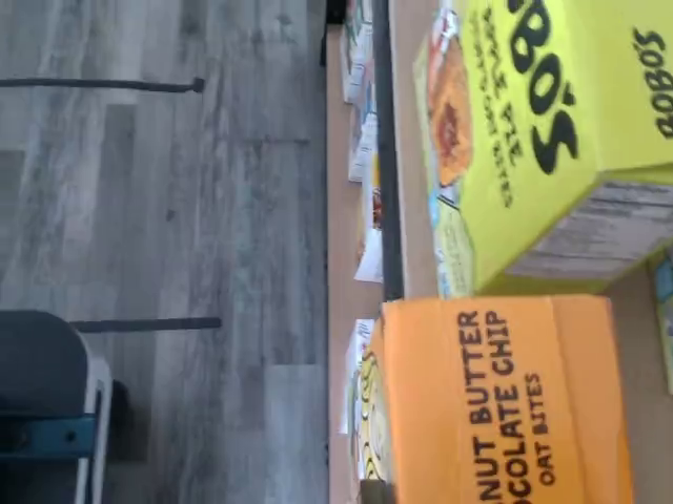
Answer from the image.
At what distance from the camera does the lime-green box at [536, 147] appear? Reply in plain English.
It's roughly 204 millimeters from the lens.
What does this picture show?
It shows a close view of an orange box and a yellow-green box of snack bites by tan shelving, above a grey wood-look floor.
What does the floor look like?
Grey wood-look planks
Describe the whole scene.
Brightly coloured food boxes, one orange and one yellow-green, are close to the camera on the right, beside a tan board with a dark edge. More packages are partly visible past that edge. On the left is a grey plank-patterned floor, with a dark object with a light grey frame in the lower corner.
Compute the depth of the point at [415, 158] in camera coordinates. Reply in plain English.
That's 340 millimeters.
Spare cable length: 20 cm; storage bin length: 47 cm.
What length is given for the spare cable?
The spare cable is listed as 20 cm long.
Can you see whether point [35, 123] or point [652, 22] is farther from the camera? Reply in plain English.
Point [35, 123].
